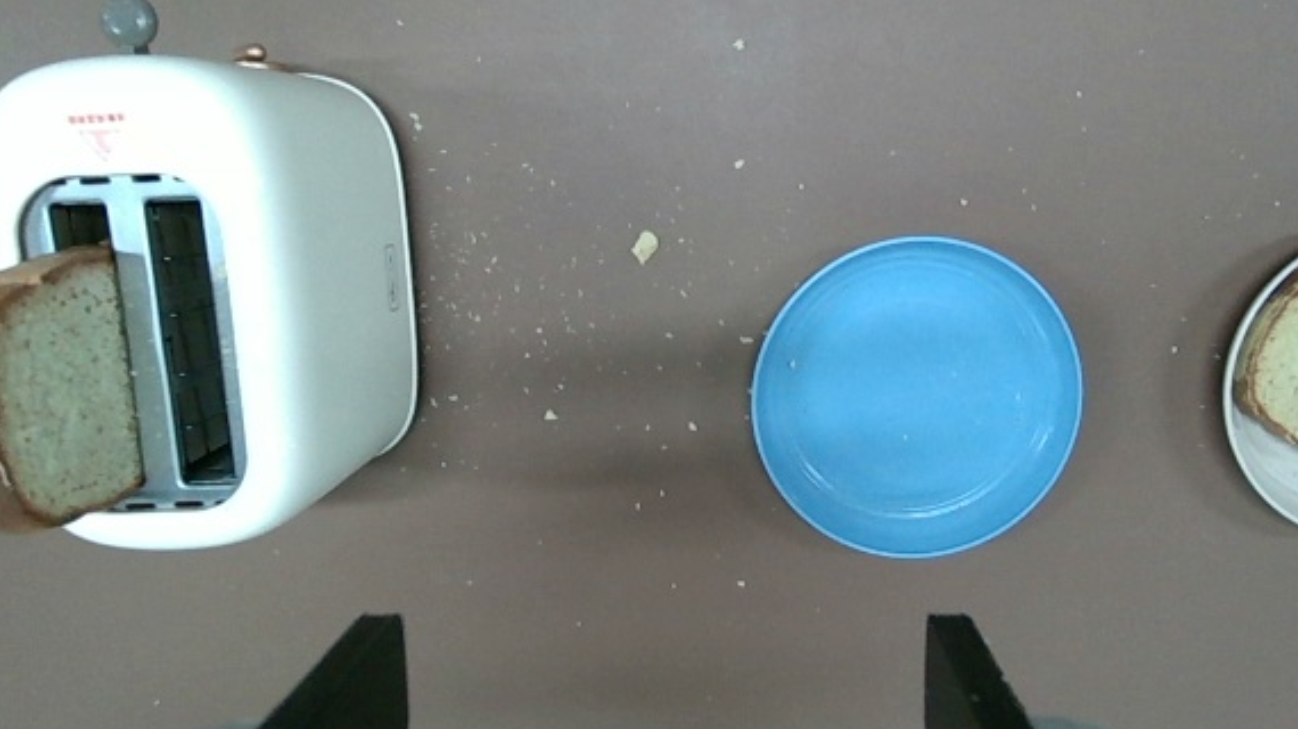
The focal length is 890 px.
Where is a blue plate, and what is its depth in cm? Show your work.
Pixel: (916, 381)
Opposite edges: (752, 397), (1080, 397)
Span in pixels = 1080 − 752 = 328 px
Actual span ≈ 19.8 cm
Depth = focal length × actual span / span in pixels = 890 × 19.8 / 328 = 53.7 cm
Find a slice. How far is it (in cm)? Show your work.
Pixel: (62, 402)
Opposite edges: (66, 251), (66, 522)
Span in pixels = 522 − 251 = 271 px
Actual span ≈ 10.9 cm
Depth = focal length × actual span / span in pixels = 890 × 10.9 / 271 = 35.8 cm
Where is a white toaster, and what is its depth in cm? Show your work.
Pixel: (240, 185)
Opposite edges: (182, 57), (223, 542)
Span in pixels = √((223 − 182)² + (542 − 57)²) = 487 px
Actual span ≈ 21.4 cm
Depth = focal length × actual span / span in pixels = 890 × 21.4 / 487 = 39.1 cm
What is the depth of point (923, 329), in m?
0.538
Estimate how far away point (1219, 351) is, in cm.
54.8
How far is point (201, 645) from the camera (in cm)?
57.9
